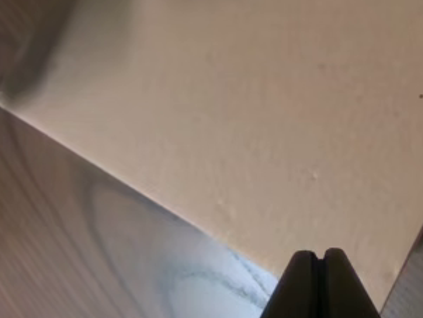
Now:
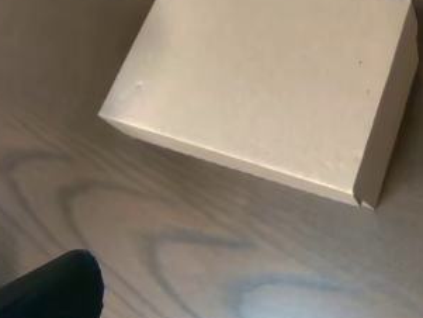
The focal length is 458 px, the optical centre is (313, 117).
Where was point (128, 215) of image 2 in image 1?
hidden
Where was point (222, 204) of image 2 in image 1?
hidden
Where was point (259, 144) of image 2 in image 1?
[181, 178]
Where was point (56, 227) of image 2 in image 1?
out of view
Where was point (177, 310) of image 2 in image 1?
[104, 268]
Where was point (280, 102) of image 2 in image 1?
[225, 122]
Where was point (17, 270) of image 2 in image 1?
out of view
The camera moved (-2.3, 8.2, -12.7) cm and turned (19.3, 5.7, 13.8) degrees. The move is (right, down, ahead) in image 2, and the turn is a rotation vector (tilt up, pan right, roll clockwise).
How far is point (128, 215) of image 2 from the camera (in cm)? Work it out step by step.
Same point in image 1: hidden, so can't triangulate
Depth ≈ 42.1 cm
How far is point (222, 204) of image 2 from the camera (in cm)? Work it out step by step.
Same point in image 1: hidden, so can't triangulate
Depth ≈ 39.9 cm
